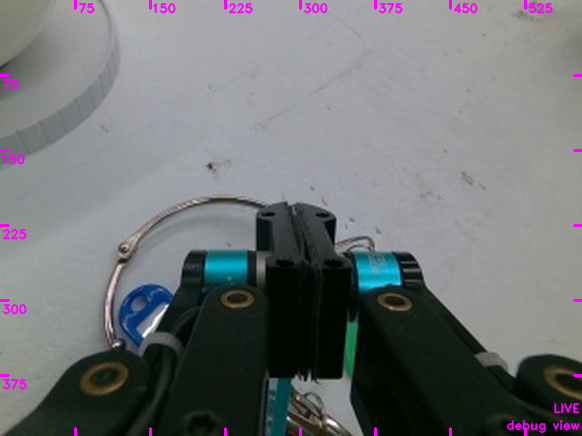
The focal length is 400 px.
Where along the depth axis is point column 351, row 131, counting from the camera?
about 0.232 metres
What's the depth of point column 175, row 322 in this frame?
about 0.072 metres
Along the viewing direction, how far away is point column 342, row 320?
about 0.084 metres
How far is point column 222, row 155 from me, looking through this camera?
about 0.199 metres
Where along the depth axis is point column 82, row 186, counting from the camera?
about 0.171 metres
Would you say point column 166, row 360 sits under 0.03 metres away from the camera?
no
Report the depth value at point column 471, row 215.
about 0.220 metres
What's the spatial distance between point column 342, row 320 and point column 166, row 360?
about 0.038 metres
